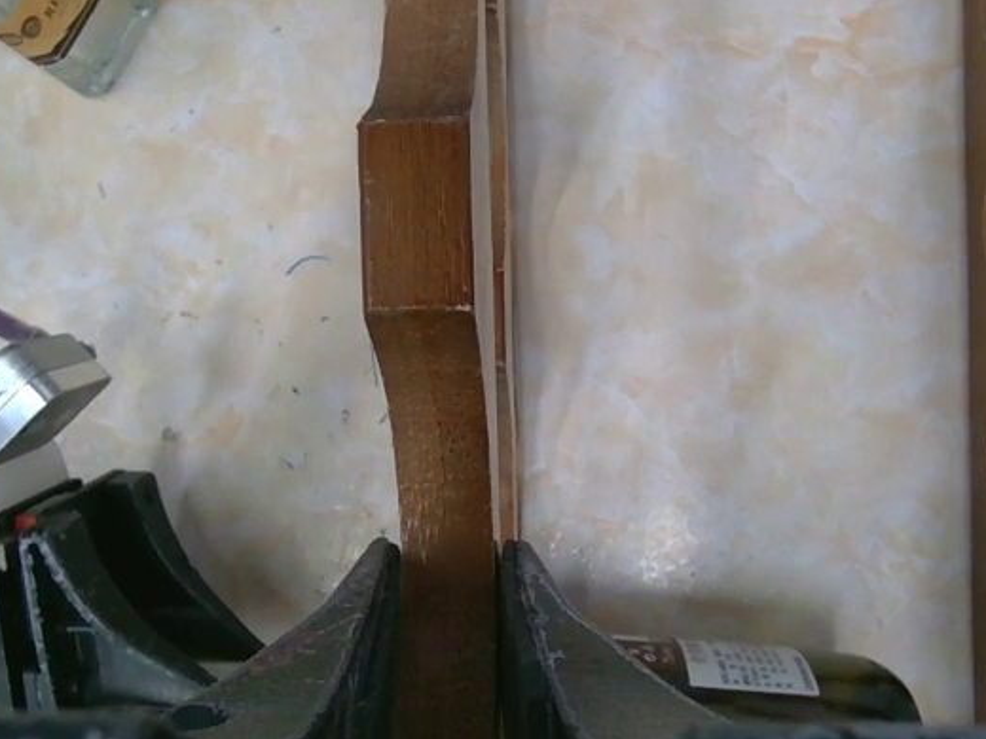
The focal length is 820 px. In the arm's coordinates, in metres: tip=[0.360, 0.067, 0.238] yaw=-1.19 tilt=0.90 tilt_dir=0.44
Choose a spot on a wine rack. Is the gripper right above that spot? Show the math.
Wine rack: at (431, 362)
Spot straight below the gripper: (454, 556)
Offset right in the image ≈ 0.001 m
Offset up in the image ≈ 0.031 m
Image right, in the arm's axes = (cos(yaw), sin(yaw)) = (cos(-1.19), sin(-1.19)) = (0.372, -0.928)
Image up, in the arm's axes = (-sin(yaw), cos(yaw)) = (0.928, 0.372)
Move = offset right × image right + offset up × image up = 0.001 × (0.372, -0.928) + 0.031 × (0.928, 0.372) = (0.029, 0.011) m
Goal = tip + move = (0.360, 0.067) + (0.029, 0.011) = (0.389, 0.078) m
Distance to move = √(0.029² + 0.011²) = 0.031 m
Lined up (within 0.02 m)? 0.031 ≥ 0.02, so no
